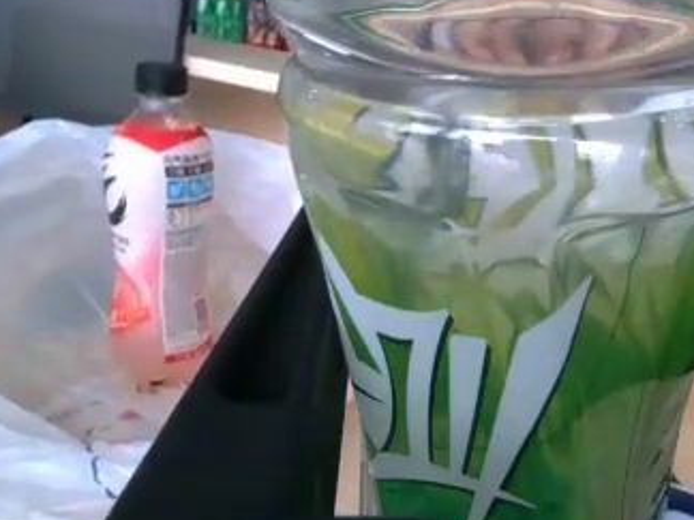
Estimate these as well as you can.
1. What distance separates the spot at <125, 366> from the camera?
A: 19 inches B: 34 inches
A
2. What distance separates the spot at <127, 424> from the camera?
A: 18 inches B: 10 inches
A
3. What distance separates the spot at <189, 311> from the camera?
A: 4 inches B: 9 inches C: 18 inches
C
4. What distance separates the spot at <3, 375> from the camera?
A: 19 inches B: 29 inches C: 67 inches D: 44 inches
A
